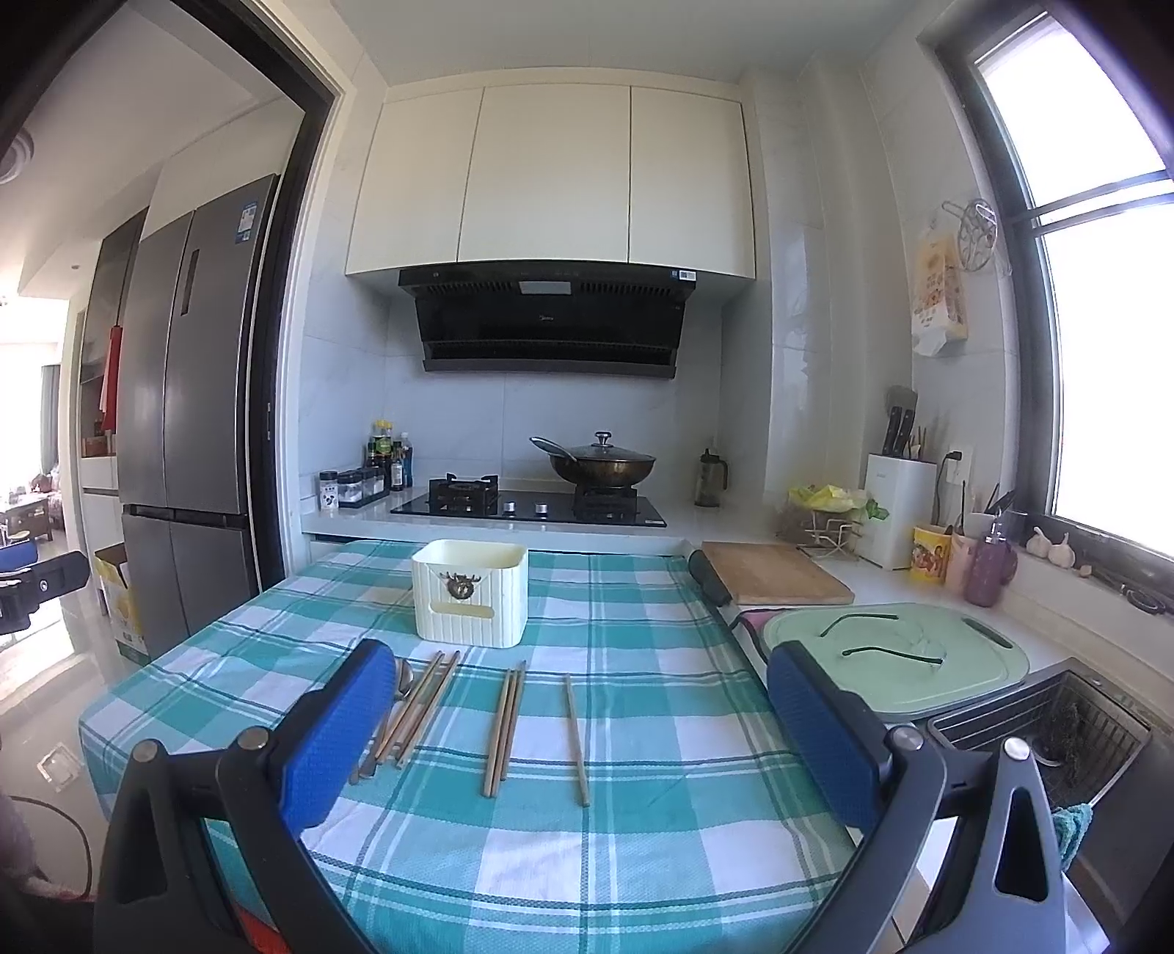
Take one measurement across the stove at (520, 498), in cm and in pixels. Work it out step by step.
Real span ≈ 69.6 cm
Edge pixels: (428, 494), (652, 506)
Span in the image = √((652 − 428)² + (506 − 494)²) = 224 px
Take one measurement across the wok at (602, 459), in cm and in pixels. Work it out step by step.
Real span ≈ 29.9 cm
Edge pixels: (550, 459), (654, 459)
Span in the image = 654 − 550 = 104 px
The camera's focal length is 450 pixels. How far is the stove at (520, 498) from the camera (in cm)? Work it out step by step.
Distance from the camera = focal length × real span ÷ span in the image = 450 × 69.6 ÷ 224 = 139.8 cm
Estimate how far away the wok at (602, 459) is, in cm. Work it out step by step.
Distance from the camera = focal length × real span ÷ span in the image = 450 × 29.9 ÷ 104 = 129.4 cm
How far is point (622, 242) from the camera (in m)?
1.132
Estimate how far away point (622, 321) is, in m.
1.374
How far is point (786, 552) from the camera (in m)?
0.888
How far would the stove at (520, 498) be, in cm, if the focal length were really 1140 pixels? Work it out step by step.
Distance from the camera = focal length × real span ÷ span in the image = 1140 × 69.6 ÷ 224 = 354.2 cm
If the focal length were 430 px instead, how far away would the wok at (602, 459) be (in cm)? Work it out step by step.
Distance from the camera = focal length × real span ÷ span in the image = 430 × 29.9 ÷ 104 = 123.6 cm
